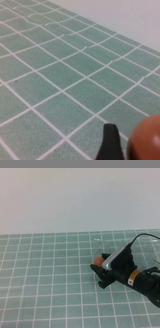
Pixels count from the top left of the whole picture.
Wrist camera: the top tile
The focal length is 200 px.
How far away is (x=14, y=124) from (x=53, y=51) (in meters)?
0.135

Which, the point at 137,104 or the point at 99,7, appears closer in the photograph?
the point at 137,104

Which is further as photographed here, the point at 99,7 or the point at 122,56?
the point at 99,7

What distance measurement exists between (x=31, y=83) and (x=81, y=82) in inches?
2.26

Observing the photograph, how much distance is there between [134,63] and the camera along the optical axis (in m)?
0.282

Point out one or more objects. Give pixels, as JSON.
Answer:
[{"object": "egg", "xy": [158, 138]}]

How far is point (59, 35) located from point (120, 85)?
0.462 feet

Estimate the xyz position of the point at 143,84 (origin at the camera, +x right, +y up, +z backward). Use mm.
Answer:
(77, -6, -247)

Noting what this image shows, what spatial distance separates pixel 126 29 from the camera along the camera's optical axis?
13.51 inches

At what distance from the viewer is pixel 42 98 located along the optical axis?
21.0cm

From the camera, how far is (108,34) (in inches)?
13.63

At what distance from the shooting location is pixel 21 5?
40.6 cm

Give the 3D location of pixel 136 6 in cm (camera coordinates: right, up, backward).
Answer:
(9.1, 11.8, -32.7)

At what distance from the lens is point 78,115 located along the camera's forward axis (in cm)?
19.7

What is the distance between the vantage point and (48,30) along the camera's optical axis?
33.3 cm

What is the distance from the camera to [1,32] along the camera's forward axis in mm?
310

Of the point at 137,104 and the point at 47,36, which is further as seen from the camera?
the point at 47,36

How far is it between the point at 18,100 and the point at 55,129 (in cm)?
5.1
